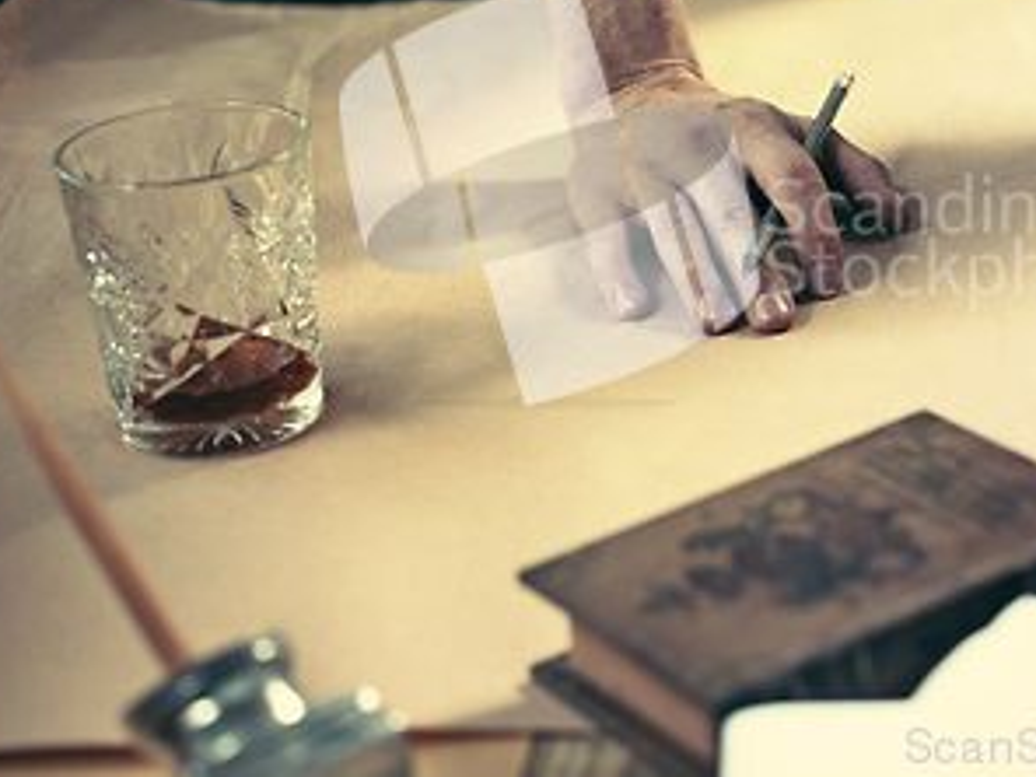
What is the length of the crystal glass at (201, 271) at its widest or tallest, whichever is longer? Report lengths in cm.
In real life, the crystal glass at (201, 271) is about 9.8 cm long.
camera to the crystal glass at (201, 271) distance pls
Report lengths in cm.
Seen from the camera, the crystal glass at (201, 271) lies at a depth of 62.1 cm.
